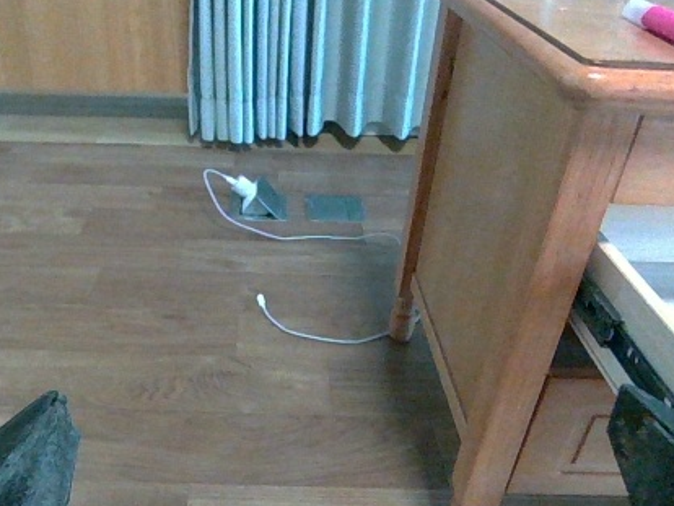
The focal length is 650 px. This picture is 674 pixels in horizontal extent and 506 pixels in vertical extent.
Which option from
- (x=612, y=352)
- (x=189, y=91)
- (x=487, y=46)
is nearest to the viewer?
(x=612, y=352)

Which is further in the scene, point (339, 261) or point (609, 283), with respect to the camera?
point (339, 261)

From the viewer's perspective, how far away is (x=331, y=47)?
1.622 m

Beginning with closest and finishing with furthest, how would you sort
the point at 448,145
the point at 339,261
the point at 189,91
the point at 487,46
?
1. the point at 487,46
2. the point at 448,145
3. the point at 339,261
4. the point at 189,91

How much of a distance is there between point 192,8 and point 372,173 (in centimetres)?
56.2

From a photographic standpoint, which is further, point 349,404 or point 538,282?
point 349,404

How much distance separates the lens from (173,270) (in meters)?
1.125

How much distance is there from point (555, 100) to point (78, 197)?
44.46 inches

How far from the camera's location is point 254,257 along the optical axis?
3.903 ft

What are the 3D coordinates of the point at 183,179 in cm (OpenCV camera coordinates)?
(-35.2, -16.7, 147.0)

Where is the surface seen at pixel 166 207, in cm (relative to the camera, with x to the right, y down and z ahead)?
(-35.6, -9.5, 133.9)

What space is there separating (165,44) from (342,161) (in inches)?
20.78

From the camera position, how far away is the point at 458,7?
64.4 cm

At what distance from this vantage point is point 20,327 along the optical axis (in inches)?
37.35

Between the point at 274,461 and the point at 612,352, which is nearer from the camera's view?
the point at 612,352

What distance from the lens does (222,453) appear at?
0.778 meters

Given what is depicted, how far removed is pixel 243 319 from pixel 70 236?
0.426 meters

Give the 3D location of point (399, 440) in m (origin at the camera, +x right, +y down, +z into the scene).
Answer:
(0.079, 0.238, 0.826)

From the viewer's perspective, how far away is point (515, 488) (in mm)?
620

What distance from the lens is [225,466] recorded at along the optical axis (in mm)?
760

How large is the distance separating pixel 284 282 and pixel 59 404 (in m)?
1.039

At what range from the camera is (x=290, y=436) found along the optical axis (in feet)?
2.670

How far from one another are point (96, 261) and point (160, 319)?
22.4cm
